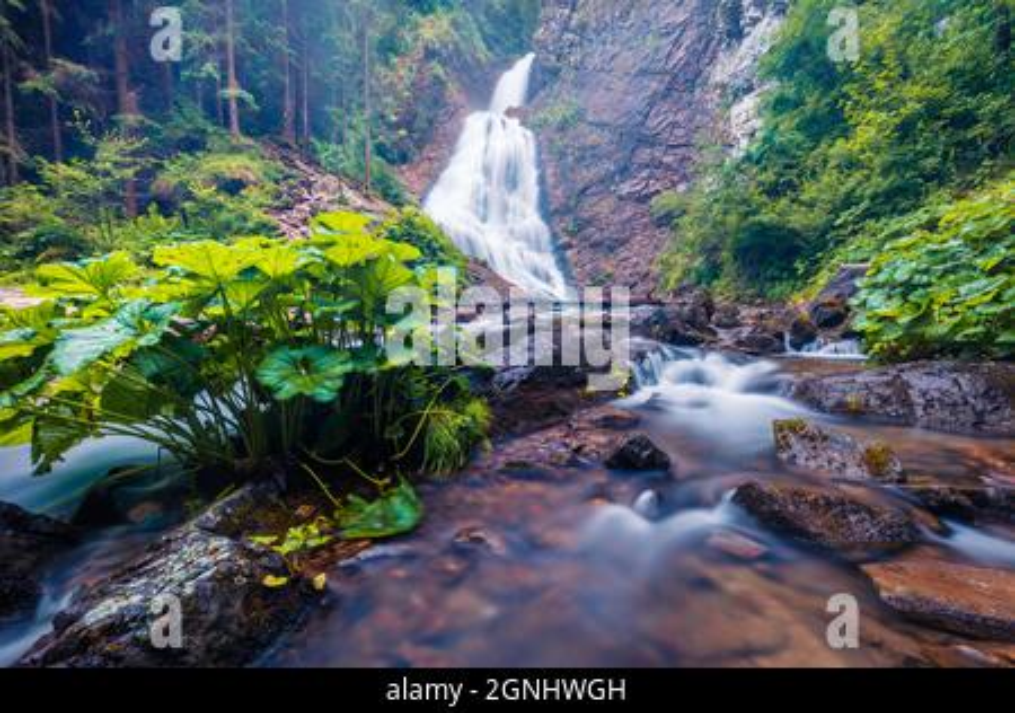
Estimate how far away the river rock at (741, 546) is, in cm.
247.9
